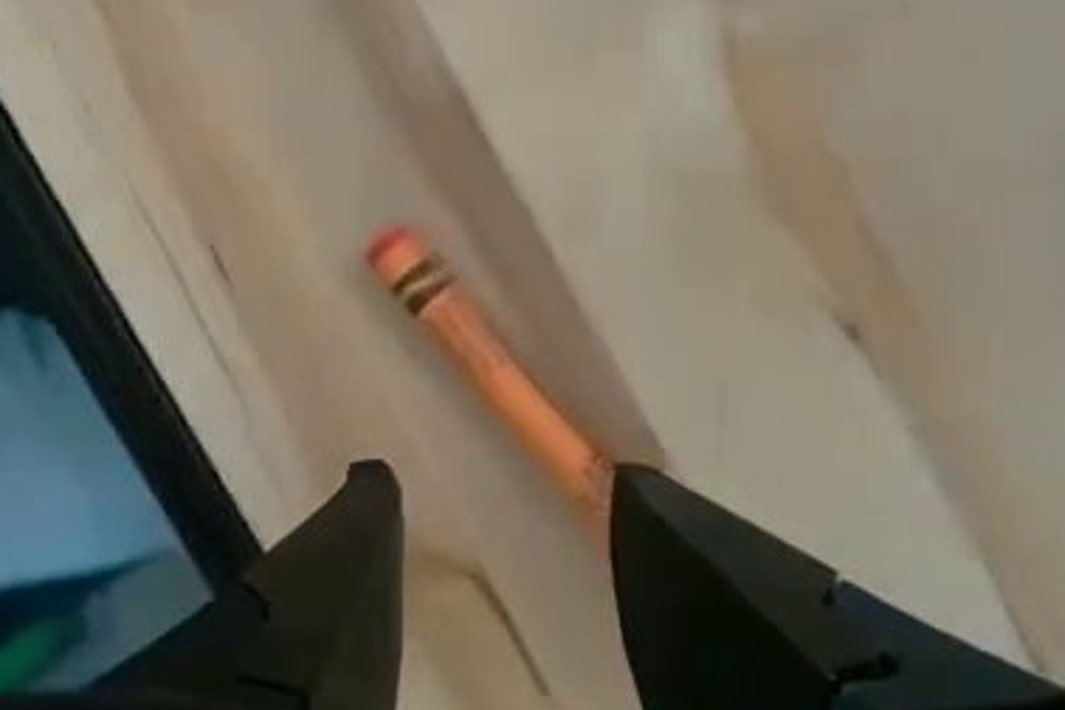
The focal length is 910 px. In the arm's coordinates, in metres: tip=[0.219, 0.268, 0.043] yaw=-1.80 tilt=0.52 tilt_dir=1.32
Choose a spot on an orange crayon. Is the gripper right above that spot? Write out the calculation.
Orange crayon: at (486, 353)
Going straight down, the gripper lands at: (648, 371)
Offset right in the image ≈ -0.027 m
Offset up in the image ≈ 0.000 m
Image right, in the arm's axes = (cos(yaw), sin(yaw)) = (cos(-1.80), sin(-1.80)) = (-0.227, -0.974)
Image up, in the arm's axes = (-sin(yaw), cos(yaw)) = (0.974, -0.227)
Move = offset right × image right + offset up × image up = -0.027 × (-0.227, -0.974) + 0.000 × (0.974, -0.227) = (0.006, 0.026) m
Target = tip + move = (0.219, 0.268) + (0.006, 0.026) = (0.225, 0.294) m
Distance to move = √(0.006² + 0.026²) = 0.027 m
Lined up (within 0.02 m)? 0.027 ≥ 0.02, so no
